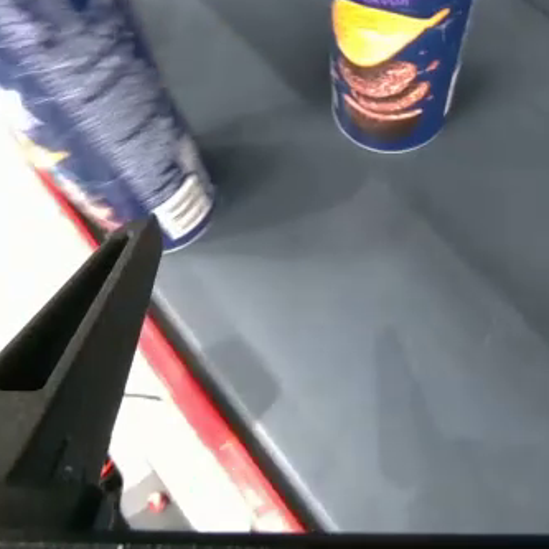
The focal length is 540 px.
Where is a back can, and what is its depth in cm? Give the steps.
Location: (394, 46)
Endpoints: (333, 54), (460, 54)
Apparent size = 460 - 333 = 127 px
Actual size ~ 5.6 cm
Distance = focal length * actual size / apparent size = 540 * 5.6 / 127 = 23.8 cm
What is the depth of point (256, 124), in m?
0.303
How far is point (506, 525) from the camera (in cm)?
22.0
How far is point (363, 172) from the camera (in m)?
0.286
